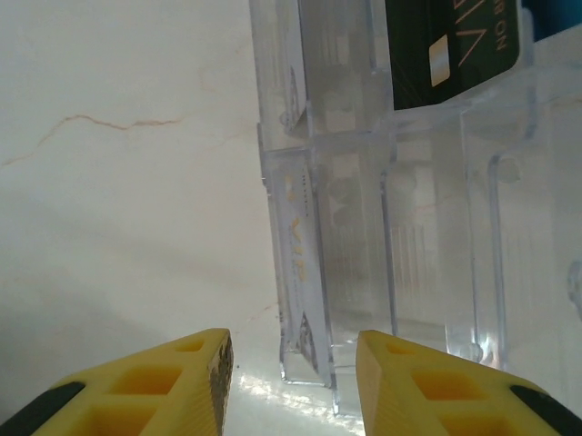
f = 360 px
Tell me the end-effector-frame translation to the black credit card at [450, 45]. Report lengths in centimeters.
Answer: Right by 3.9 cm / up by 7.1 cm / forward by 3.0 cm
